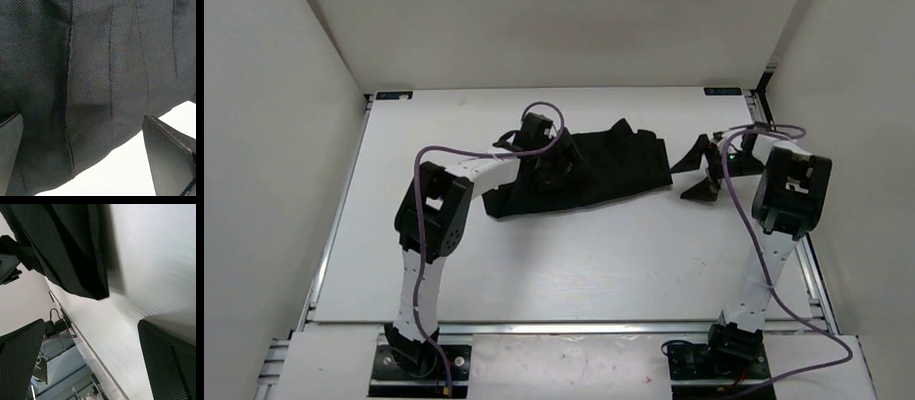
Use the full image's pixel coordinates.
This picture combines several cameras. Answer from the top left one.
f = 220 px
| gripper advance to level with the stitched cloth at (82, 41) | 3.6 centimetres |
